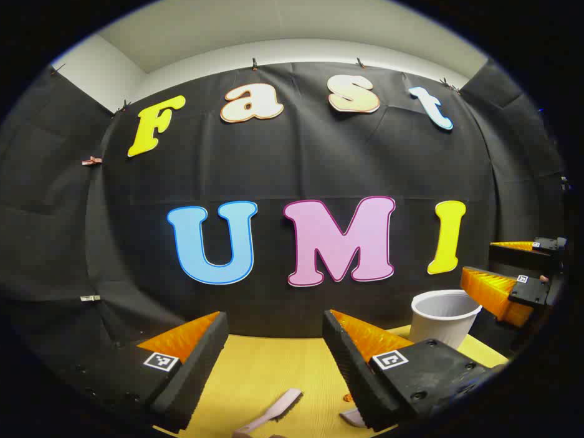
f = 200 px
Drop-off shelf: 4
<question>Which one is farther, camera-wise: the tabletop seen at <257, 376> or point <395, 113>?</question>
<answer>point <395, 113></answer>
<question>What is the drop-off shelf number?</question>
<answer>Shelf 4</answer>
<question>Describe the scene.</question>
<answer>A wide-angle view shows a yellowish table in front of a black cloth backdrop decorated with large colorful letters. Black gripper jaws with orange parts reach in from the bottom, and another similar gripper is at the right near a pale cup-like container. A pale utensil-like object lies on the table.</answer>
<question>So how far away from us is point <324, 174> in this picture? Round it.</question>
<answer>0.62 m</answer>
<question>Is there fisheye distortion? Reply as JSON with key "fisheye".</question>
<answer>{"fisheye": true}</answer>
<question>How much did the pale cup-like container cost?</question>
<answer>The photo can't show what the container cost.</answer>
